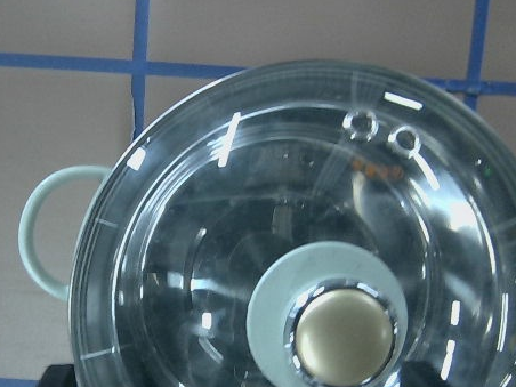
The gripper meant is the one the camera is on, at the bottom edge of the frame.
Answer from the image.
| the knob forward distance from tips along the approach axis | 0.05 m |
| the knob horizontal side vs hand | right |
